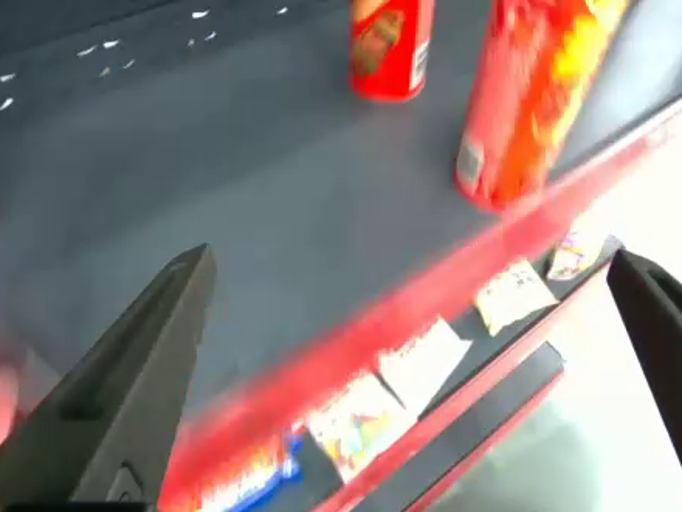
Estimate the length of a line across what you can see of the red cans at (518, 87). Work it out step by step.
Real span ≈ 6.4 cm
Edge pixels: (480, 70), (576, 114)
Span in pixels = √((576 − 480)² + (114 − 70)²) = 106 px
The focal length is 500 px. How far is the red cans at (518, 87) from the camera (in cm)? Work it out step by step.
Depth = focal length × real span ÷ span in pixels = 500 × 6.4 ÷ 106 = 30.2 cm
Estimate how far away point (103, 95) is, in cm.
40.7
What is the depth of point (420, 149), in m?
0.383
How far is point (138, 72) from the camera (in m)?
0.417
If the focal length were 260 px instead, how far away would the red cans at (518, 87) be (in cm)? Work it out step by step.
Depth = focal length × real span ÷ span in pixels = 260 × 6.4 ÷ 106 = 15.7 cm
